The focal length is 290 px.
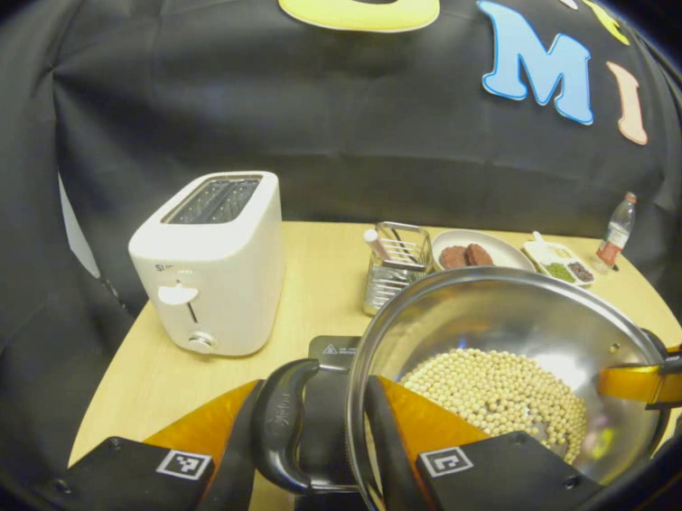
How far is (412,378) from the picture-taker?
7.64 inches

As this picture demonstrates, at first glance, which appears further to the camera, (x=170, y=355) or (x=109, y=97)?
(x=109, y=97)

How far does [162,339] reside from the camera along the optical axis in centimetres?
33.2

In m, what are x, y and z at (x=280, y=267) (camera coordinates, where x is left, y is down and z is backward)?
(0.090, 0.021, -0.421)

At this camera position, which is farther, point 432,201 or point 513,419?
point 432,201

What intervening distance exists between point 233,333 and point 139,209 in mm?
496

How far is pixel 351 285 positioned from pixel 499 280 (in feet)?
0.90

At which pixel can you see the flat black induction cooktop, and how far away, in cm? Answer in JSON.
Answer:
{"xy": [333, 356], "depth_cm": 28.3}

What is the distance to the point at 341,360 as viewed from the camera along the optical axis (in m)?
0.28

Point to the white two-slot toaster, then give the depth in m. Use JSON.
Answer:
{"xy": [211, 265], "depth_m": 0.239}

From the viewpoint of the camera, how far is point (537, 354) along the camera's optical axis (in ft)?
0.70

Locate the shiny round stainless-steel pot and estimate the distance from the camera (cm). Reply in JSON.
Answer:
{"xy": [509, 333], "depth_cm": 22.5}

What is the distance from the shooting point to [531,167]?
1.809 feet

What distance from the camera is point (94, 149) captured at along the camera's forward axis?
16.98 inches

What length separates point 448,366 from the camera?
20.4 cm

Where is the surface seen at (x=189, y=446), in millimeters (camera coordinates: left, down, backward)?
(49, 73, -66)

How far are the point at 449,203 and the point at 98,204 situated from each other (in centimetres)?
85.4

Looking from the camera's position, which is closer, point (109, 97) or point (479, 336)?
point (479, 336)

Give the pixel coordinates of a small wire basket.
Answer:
(397, 265)

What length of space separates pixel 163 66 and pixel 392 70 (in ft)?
1.47

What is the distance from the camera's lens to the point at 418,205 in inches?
24.53
